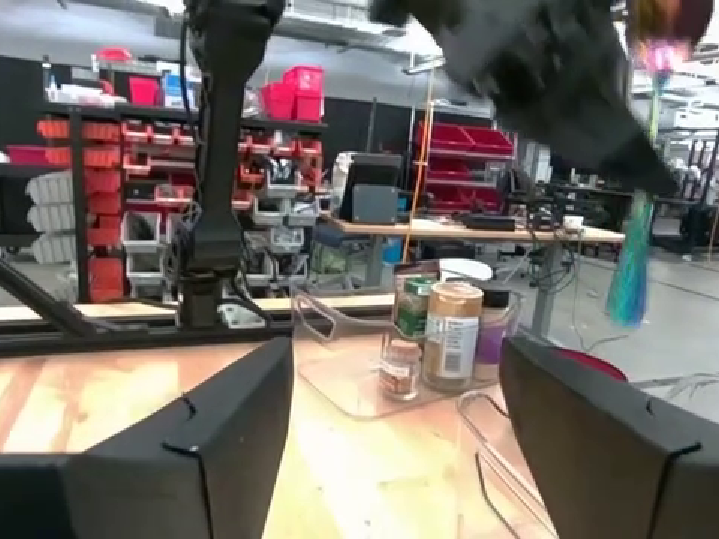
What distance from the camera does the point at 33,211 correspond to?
7.879 feet

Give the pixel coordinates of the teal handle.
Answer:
(631, 262)

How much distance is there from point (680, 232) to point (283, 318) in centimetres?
581.0

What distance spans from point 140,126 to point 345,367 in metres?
2.041

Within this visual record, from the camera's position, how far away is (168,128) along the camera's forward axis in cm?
219.4

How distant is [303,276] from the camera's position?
2372mm

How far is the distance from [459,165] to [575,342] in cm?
195.9

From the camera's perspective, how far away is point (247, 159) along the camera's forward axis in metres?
2.169

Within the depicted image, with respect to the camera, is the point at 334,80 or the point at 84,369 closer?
the point at 84,369

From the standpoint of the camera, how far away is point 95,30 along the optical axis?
4.183 m

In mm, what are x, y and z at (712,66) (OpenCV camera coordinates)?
(3432, -1978, 4757)

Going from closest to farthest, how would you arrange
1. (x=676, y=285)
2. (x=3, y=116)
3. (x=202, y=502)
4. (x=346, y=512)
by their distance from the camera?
(x=202, y=502) < (x=346, y=512) < (x=3, y=116) < (x=676, y=285)

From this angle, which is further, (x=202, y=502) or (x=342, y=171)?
(x=342, y=171)

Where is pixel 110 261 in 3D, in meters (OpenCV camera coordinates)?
(-1.280, -0.042, 2.438)

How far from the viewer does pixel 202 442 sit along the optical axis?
0.197 feet

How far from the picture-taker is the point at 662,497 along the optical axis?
59 mm

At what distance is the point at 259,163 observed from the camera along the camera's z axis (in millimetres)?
2183

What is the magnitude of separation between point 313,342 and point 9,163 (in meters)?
3.429
